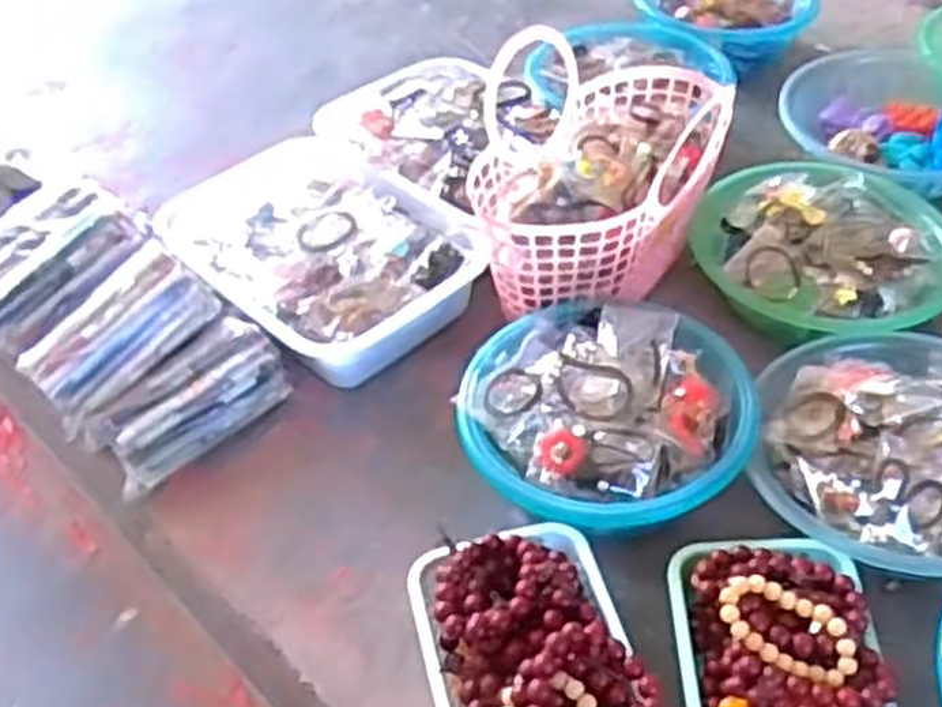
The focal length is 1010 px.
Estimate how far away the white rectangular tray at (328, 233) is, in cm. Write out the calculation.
Endpoints: (233, 166), (437, 334)
Actual size ≈ 24.6 cm
Size in pixels = √((437 - 233)² + (334 - 166)²) = 264 px
Depth = focal length · actual size / size in pixels = 1010 · 24.6 / 264 = 94.1 cm
